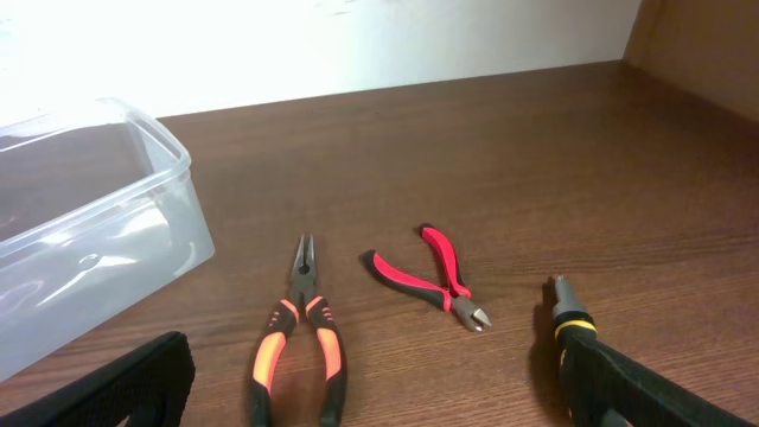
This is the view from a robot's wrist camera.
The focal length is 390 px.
gripper lateral delta to the container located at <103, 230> ... Left by 0.183 meters.
the pliers located at <306, 304> side-to-side offset from the gripper axis ... Left by 0.052 meters.
L/R of the orange strip located at <273, 344> w.r.t. gripper ... Left.
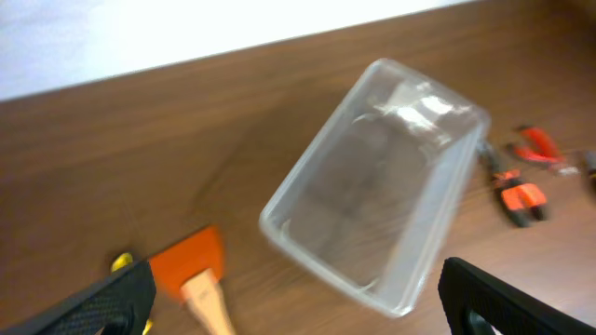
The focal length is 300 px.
gripper lateral delta to the container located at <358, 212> ... Right by 0.088 meters.
